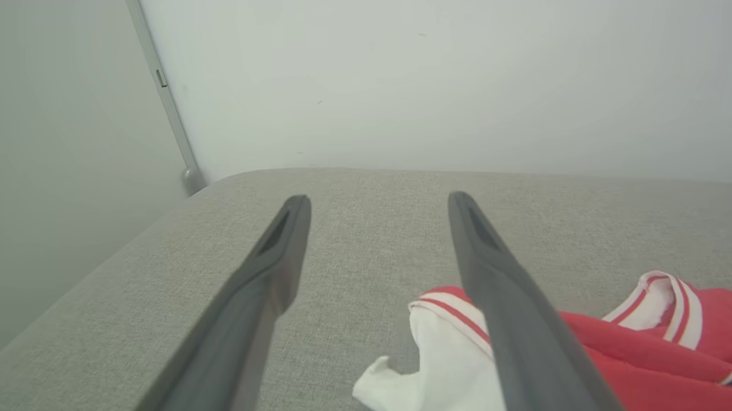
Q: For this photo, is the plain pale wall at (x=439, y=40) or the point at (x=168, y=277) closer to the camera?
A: the point at (x=168, y=277)
